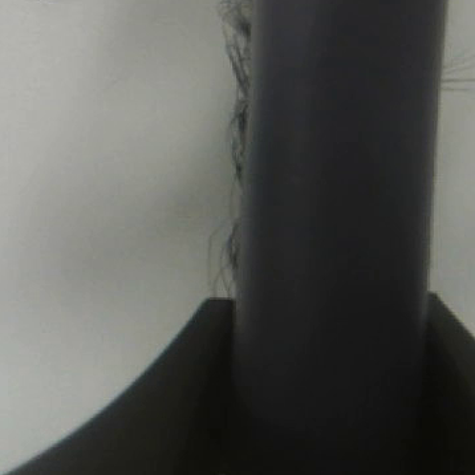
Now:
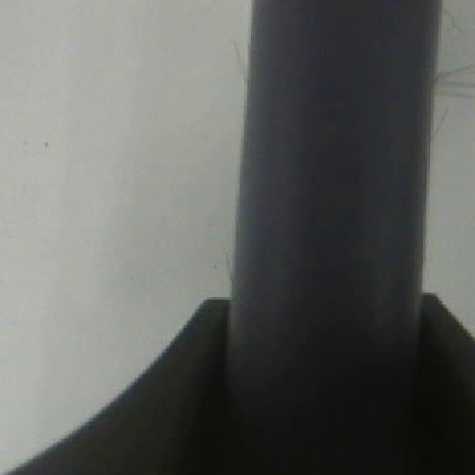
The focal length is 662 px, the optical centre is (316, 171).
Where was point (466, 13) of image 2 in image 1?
out of view
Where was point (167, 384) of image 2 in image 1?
on the gripper
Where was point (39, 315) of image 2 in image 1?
out of view
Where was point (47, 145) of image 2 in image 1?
out of view
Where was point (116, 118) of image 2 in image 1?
out of view
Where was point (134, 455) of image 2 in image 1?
on the gripper
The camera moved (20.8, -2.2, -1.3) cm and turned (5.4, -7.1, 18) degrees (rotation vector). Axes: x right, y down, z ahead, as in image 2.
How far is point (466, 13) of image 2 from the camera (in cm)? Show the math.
Same point in image 1: out of view, so can't triangulate
Depth ≈ 23.0 cm
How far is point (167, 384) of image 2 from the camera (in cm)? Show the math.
Same point in image 1: it moves with the camera, so can't triangulate
Depth ≈ 8.6 cm
